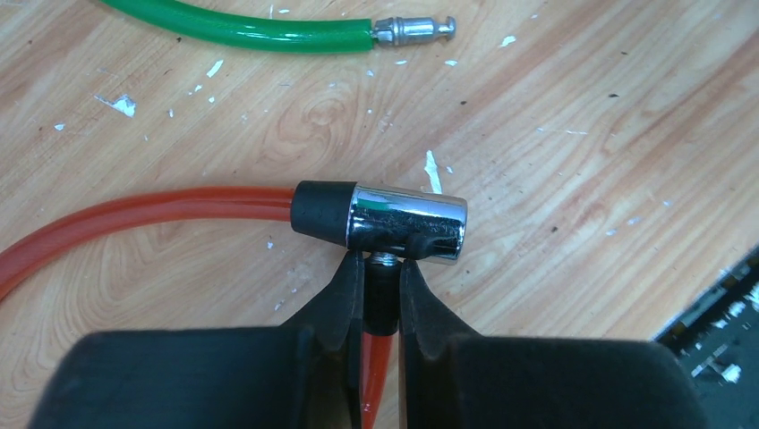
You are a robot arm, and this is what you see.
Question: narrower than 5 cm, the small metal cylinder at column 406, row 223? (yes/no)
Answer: Yes.

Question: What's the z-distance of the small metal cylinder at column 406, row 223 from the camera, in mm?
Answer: 127

